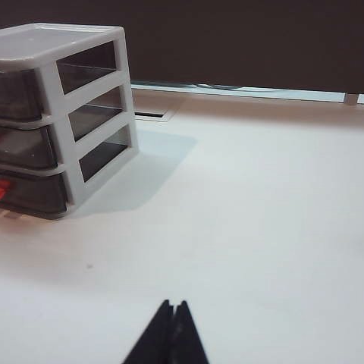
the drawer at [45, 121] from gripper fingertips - 26.6 cm
